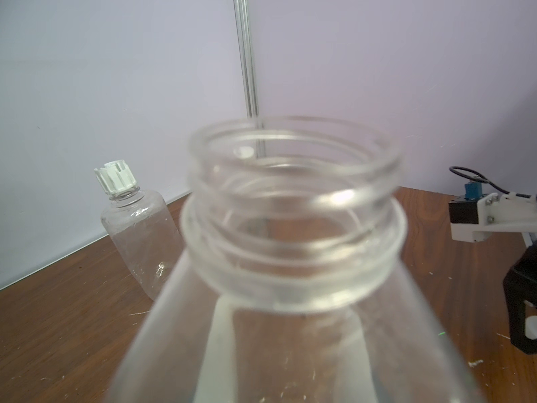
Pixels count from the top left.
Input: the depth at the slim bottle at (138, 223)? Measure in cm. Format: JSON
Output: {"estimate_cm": 26.2}
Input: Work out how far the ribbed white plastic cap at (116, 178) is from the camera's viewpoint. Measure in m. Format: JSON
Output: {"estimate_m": 0.248}
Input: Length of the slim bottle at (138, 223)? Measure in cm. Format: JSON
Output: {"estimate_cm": 14.4}
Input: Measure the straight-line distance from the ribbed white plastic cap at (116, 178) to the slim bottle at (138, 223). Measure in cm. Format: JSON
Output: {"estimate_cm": 5.1}
